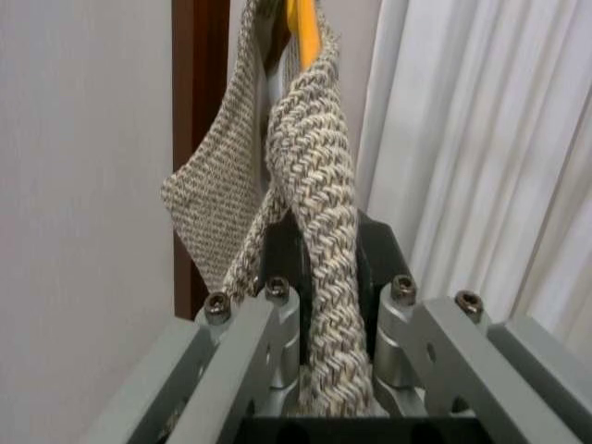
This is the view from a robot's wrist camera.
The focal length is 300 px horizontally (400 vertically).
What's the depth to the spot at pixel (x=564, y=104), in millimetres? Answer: around 390 millimetres
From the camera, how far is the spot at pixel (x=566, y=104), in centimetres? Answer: around 39.0 centimetres
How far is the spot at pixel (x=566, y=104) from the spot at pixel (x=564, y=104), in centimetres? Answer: around 0.2 centimetres
